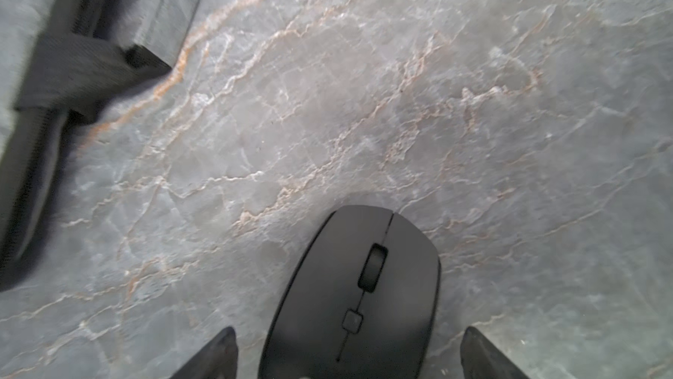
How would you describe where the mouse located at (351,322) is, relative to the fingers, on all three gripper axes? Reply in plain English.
The move is 0.002 m right, 0.009 m up and 0.002 m forward.

